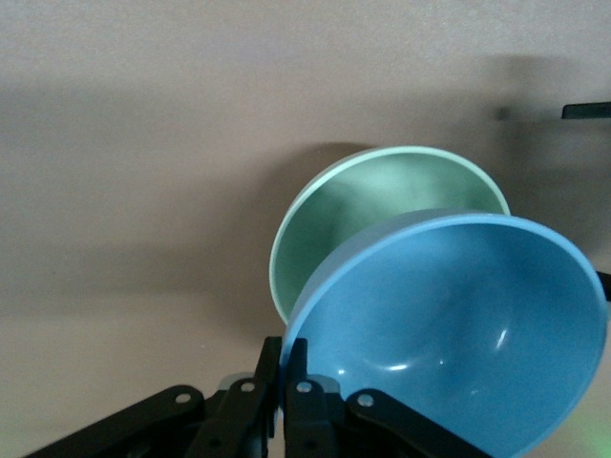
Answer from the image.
Less than 5 in from the camera: is that where the green bowl at (382, 197) is? Write 1 for yes and 0 for no. 0
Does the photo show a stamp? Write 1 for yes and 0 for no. 0
Does the gap between the lens and the spot at pixel (11, 267) exceed 7 in? Write 1 for yes and 0 for no. 1
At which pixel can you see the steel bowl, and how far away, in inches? I can't find the steel bowl in this picture.
